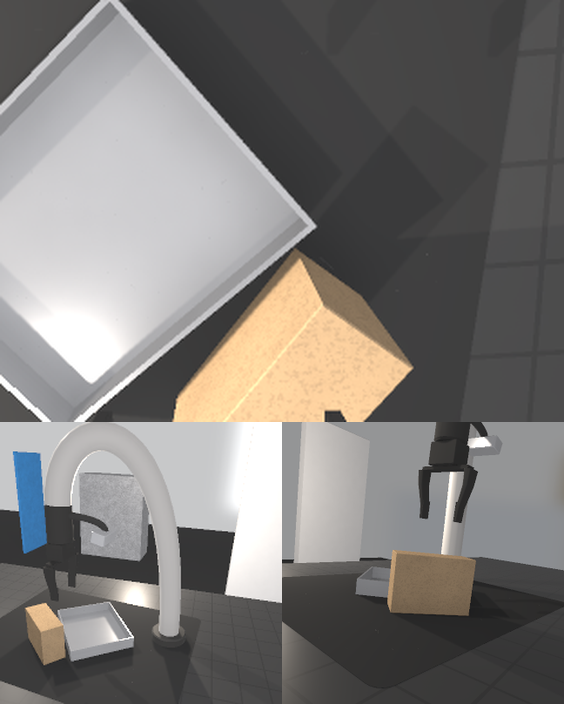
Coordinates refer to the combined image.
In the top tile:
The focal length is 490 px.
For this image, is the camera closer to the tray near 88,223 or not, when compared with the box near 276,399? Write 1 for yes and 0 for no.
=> 0
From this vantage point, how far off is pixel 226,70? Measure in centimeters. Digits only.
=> 26.9
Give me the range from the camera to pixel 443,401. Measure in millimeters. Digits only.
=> 323
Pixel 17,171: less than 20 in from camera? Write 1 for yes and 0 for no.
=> 1
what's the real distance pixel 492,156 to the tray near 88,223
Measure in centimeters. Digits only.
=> 23.3
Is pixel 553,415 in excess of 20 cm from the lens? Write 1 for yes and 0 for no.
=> 1
